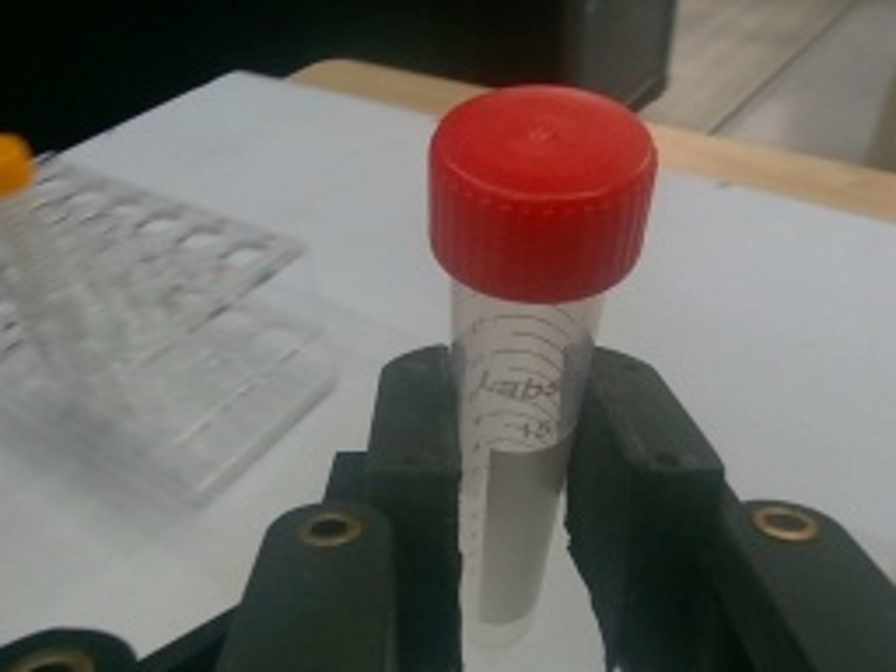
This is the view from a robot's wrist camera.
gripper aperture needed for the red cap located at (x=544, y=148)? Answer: 1.9 cm
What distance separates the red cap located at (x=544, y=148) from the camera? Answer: 6.5 cm
